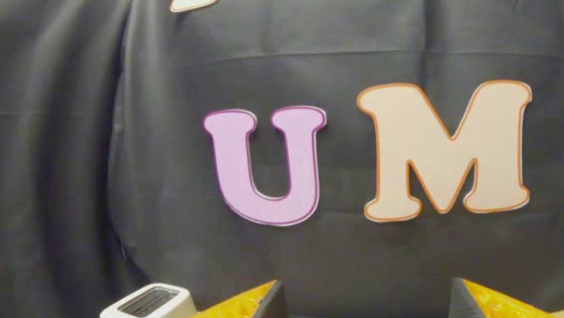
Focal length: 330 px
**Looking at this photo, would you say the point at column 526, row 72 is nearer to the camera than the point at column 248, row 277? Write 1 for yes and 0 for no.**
1

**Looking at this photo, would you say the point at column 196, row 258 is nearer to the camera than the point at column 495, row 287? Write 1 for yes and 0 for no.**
0

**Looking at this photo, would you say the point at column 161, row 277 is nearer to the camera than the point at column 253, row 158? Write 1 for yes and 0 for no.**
0

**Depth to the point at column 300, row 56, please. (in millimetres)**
670

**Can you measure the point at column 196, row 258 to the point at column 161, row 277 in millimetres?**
180

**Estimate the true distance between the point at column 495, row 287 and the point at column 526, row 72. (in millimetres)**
542

